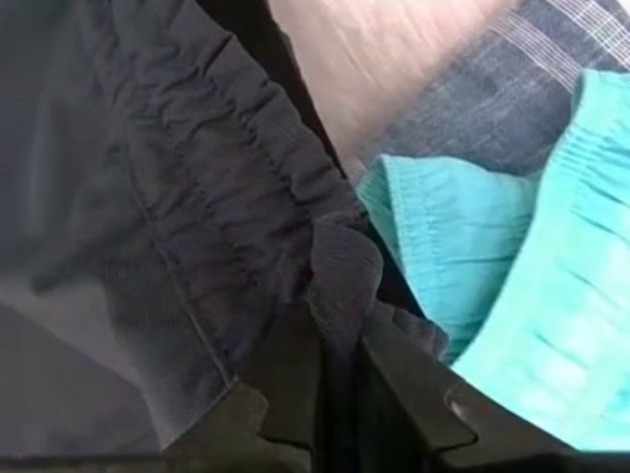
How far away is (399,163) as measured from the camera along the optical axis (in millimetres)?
193

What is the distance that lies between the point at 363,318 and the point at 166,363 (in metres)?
0.128

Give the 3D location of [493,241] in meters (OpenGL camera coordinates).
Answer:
(0.054, -0.001, -0.182)

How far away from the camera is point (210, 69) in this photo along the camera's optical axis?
18.3cm

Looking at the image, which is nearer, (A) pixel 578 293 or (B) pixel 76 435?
(A) pixel 578 293

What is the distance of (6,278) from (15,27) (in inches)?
4.11

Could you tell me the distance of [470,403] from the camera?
2.74 inches

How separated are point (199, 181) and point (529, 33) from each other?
0.397 feet

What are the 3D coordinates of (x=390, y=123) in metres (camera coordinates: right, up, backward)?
(0.029, 0.044, -0.231)

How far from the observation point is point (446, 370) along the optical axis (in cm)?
7.9

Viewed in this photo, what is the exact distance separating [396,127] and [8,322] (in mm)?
196

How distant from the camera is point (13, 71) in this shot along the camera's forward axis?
236 millimetres

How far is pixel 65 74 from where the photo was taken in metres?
0.229

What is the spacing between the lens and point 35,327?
0.844ft

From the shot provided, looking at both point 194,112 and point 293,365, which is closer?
point 293,365

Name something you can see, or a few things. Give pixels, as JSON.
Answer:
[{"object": "gathered elastic waistband", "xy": [212, 213]}]

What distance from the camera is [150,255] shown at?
21.5 centimetres
